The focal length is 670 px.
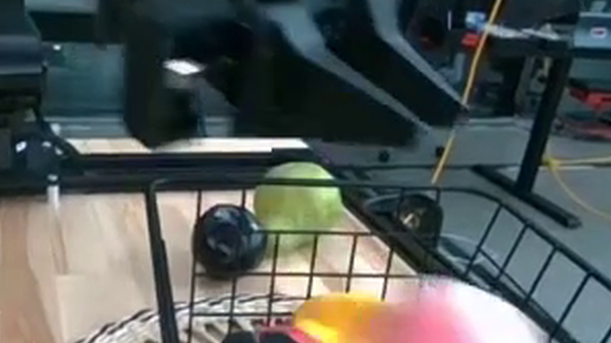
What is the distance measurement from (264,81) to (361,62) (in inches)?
2.60

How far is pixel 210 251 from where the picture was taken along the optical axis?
1.693ft

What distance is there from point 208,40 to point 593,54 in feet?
9.168

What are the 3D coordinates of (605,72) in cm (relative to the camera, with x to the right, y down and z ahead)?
(167.6, -54.2, 418.5)

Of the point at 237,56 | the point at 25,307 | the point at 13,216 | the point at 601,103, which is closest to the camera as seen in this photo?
the point at 237,56

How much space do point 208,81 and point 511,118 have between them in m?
3.878

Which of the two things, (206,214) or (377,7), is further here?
(206,214)

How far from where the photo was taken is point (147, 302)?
0.485 metres

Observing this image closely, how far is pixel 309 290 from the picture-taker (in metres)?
0.525

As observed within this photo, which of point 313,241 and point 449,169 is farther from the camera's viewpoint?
point 449,169

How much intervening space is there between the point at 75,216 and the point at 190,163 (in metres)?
0.171

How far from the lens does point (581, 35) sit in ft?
9.043

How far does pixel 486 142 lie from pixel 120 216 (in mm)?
3464

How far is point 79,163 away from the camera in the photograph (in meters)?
0.687

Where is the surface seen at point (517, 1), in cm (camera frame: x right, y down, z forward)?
(76.7, -62.3, 271.8)

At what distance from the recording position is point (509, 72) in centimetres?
389.6

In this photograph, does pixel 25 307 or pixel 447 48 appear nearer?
pixel 25 307

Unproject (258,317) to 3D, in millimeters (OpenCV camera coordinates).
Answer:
(-35, 107, 484)

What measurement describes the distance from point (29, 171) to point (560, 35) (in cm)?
247.3

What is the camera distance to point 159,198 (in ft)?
2.202

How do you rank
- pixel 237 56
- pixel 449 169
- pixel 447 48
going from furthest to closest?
pixel 449 169, pixel 447 48, pixel 237 56

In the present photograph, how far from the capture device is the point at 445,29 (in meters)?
2.456

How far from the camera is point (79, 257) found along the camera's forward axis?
53.3 cm
